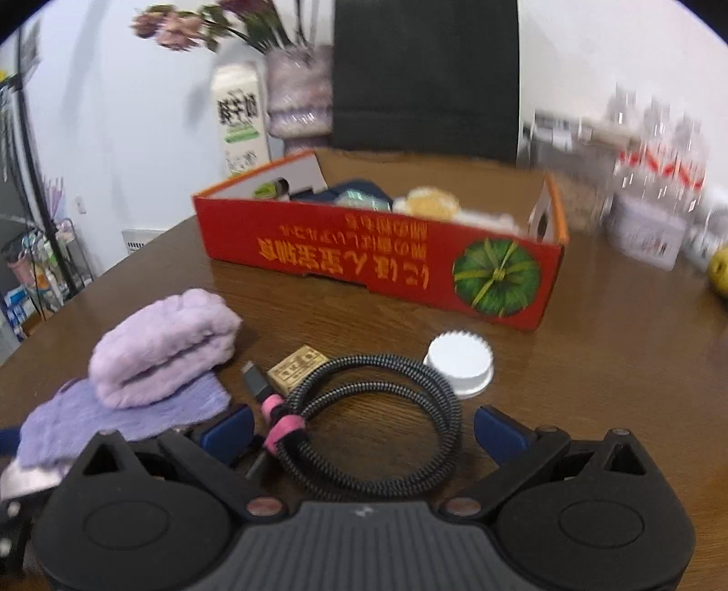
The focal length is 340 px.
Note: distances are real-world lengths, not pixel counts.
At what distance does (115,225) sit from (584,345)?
1393 mm

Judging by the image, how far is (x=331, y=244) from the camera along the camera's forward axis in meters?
0.246

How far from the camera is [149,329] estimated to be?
167 millimetres

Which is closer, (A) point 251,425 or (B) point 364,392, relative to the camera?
(A) point 251,425

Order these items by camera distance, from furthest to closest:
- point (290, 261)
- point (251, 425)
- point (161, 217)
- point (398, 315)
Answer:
1. point (161, 217)
2. point (290, 261)
3. point (398, 315)
4. point (251, 425)

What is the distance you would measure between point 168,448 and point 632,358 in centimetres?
27.4

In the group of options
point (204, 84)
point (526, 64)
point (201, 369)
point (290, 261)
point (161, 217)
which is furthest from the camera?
point (161, 217)

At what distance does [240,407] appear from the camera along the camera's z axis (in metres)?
0.120

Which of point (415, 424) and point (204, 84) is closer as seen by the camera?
point (415, 424)

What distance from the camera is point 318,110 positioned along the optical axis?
0.403 m

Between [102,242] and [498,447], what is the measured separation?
1.584 meters

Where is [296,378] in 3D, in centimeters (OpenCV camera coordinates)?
(-3.8, 2.7, 18.0)

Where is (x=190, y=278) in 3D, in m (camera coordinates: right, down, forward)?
(-0.173, -0.049, 0.302)

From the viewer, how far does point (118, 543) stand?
1.41 inches

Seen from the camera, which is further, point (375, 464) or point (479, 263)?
point (479, 263)

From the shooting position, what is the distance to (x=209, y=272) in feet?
1.009

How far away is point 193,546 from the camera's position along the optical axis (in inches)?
1.60

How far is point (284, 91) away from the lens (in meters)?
0.383

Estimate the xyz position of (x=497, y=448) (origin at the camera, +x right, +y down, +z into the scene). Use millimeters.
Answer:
(47, 43, 109)

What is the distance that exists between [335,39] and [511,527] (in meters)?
0.514

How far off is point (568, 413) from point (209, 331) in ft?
0.699

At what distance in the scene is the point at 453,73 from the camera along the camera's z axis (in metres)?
0.308

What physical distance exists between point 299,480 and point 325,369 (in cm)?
6.4
